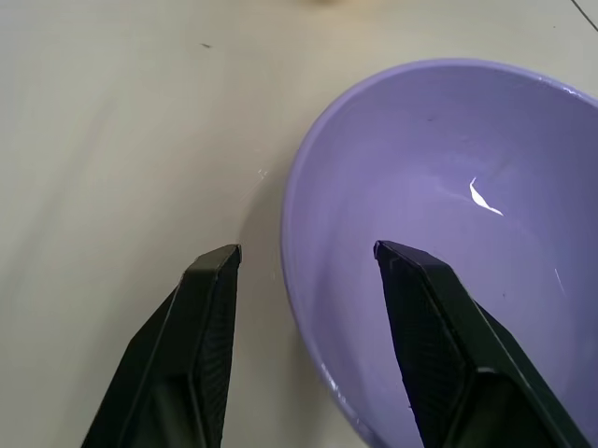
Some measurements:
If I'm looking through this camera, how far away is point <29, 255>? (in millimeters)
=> 137mm or so.
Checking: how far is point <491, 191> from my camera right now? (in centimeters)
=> The camera is 15.5cm from point <491, 191>.
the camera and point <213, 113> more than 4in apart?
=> yes
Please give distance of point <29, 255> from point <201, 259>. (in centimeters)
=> About 9.3cm.
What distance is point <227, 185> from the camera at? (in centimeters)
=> Its depth is about 15.4cm.
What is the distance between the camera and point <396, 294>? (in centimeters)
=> It's roughly 8.6cm from the lens.
